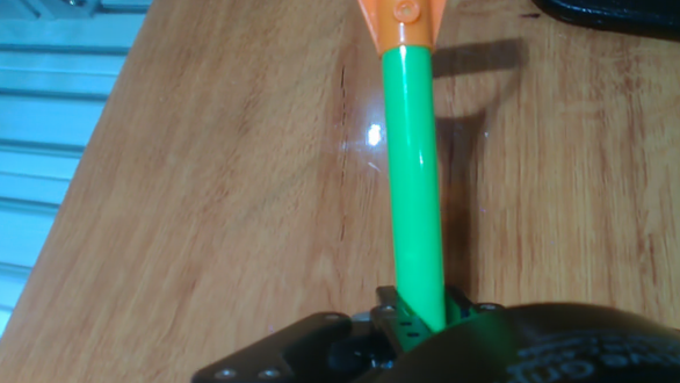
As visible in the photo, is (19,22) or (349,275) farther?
(19,22)

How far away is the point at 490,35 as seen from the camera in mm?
352

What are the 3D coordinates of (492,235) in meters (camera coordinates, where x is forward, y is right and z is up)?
(0.291, 0.084, -0.024)

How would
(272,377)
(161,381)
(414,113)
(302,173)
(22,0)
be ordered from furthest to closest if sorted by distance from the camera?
1. (22,0)
2. (302,173)
3. (161,381)
4. (414,113)
5. (272,377)

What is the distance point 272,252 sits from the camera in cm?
30.9

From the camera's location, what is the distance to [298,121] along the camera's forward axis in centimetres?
34.8

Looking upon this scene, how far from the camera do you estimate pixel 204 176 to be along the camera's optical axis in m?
0.341

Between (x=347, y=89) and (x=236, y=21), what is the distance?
0.115 m

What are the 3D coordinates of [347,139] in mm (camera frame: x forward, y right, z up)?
(335, 5, 33)

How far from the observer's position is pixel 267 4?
403 millimetres

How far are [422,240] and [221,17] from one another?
0.997 feet

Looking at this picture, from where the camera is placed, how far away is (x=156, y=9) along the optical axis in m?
0.424

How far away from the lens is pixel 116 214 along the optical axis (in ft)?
1.115

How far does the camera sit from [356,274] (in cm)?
29.4

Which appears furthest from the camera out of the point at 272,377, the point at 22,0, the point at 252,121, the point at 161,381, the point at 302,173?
the point at 22,0

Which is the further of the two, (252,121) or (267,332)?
(252,121)

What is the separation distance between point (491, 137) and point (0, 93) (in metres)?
0.375

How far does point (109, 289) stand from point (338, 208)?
0.478 ft

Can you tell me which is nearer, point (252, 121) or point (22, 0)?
point (252, 121)

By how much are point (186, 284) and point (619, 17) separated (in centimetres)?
31.0

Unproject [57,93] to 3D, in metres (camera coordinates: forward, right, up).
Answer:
(0.403, -0.217, 0.075)

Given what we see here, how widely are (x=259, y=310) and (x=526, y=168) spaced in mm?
173

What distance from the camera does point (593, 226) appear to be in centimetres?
28.3
